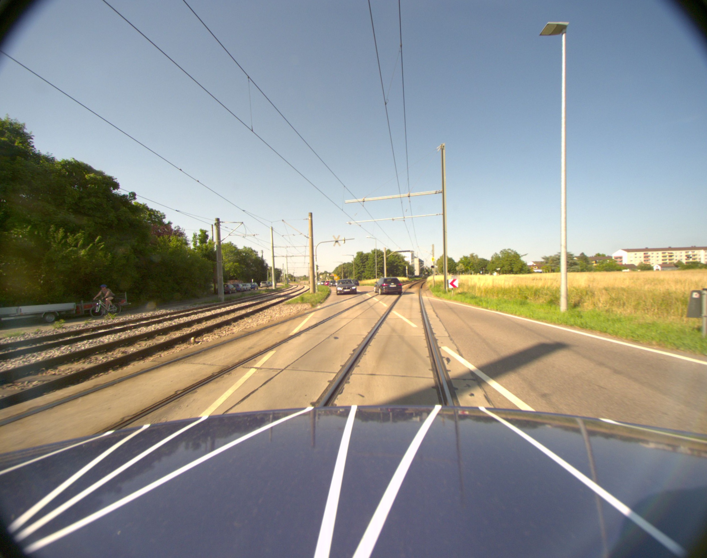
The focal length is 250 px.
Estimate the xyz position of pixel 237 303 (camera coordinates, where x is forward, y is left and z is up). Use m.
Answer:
(20.98, 9.90, -1.84)

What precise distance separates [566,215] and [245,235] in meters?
21.8

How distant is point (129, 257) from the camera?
1786cm

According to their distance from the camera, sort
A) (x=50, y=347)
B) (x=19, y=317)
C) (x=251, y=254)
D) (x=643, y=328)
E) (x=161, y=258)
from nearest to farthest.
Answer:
(x=643, y=328)
(x=50, y=347)
(x=19, y=317)
(x=161, y=258)
(x=251, y=254)

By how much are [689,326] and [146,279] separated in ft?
98.1

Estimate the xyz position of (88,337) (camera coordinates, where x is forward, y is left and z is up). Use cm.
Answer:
(917, 984, -206)

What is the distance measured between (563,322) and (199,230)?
134ft

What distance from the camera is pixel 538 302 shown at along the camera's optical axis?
9781mm

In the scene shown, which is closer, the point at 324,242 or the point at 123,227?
the point at 123,227

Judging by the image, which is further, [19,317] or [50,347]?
[19,317]

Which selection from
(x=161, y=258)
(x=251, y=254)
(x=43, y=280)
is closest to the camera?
(x=43, y=280)

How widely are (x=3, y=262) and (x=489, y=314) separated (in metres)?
22.8

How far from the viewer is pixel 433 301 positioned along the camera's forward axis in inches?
566

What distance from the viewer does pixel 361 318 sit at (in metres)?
9.81

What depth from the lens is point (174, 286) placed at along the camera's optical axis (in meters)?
25.1

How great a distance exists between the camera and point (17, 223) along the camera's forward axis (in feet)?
45.4

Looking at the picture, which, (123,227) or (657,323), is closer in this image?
(657,323)

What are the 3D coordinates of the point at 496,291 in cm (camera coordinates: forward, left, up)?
(1285, -735, -48)

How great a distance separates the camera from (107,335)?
8475 mm

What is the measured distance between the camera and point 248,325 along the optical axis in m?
10.1

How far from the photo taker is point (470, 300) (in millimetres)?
12337

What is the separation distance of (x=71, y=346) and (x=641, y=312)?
51.9 ft

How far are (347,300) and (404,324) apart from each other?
32.2 ft
